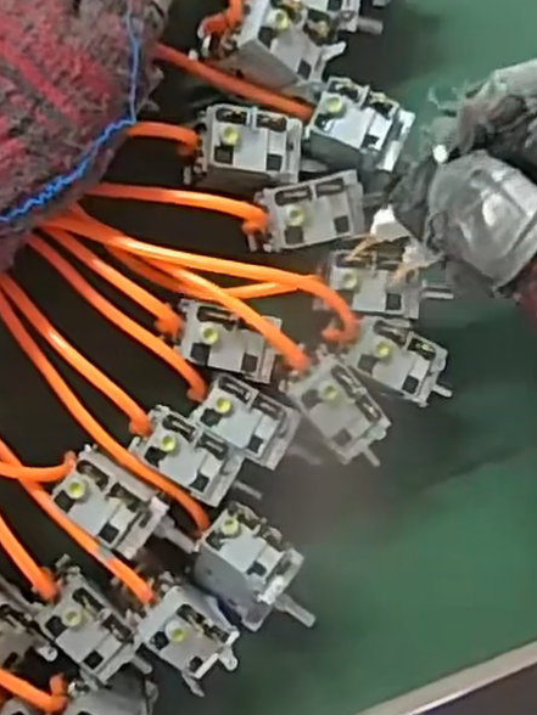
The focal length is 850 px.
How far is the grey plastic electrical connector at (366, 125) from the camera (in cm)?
34.0
